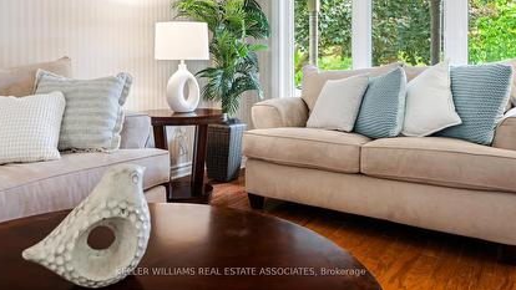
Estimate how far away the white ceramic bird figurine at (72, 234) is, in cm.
81.3
